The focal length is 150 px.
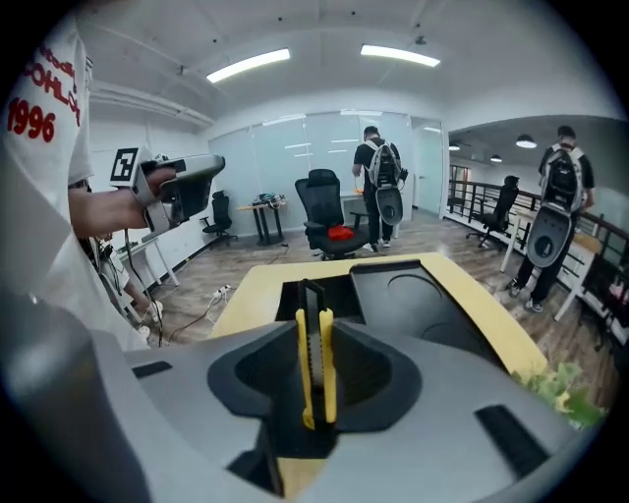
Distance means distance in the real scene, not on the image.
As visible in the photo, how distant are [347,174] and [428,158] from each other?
1.893 meters

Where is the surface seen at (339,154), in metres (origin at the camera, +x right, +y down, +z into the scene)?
(0.466, -1.792, 2.497)

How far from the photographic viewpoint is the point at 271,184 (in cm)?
280.3

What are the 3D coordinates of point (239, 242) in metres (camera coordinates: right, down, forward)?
(-1.585, -0.161, 2.920)

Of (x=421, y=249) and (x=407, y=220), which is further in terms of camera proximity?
(x=407, y=220)

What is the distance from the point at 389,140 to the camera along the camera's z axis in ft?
7.517

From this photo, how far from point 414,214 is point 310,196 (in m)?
3.127

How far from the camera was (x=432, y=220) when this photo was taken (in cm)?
276.0

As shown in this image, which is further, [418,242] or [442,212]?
[442,212]

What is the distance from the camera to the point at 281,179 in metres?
2.754

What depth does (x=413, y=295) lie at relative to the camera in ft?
0.594

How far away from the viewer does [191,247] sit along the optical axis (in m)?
2.457

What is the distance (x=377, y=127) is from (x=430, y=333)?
3.358 m

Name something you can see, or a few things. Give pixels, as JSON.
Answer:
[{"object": "yellow utility knife", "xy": [316, 365]}]

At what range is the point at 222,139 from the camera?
2432 mm

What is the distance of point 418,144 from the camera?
2328 mm

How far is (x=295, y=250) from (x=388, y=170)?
65.27 inches

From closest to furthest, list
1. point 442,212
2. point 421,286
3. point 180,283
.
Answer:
point 421,286
point 180,283
point 442,212
